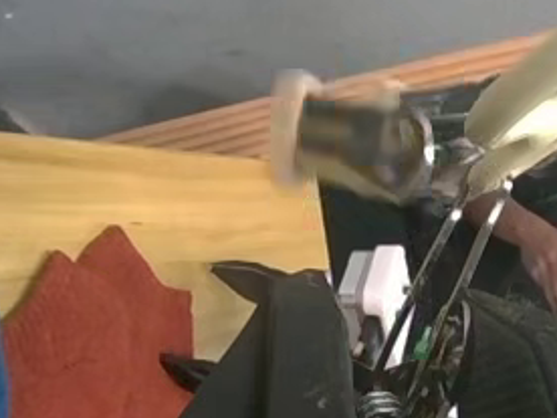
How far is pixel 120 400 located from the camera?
0.408m

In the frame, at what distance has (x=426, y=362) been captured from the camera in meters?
0.097

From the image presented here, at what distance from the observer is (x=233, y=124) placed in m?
0.603

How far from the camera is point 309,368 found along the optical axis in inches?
2.85

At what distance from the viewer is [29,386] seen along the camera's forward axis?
35.9 centimetres

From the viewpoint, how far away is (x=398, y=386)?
102 mm

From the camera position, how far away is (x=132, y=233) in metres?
0.460

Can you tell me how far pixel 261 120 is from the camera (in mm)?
591
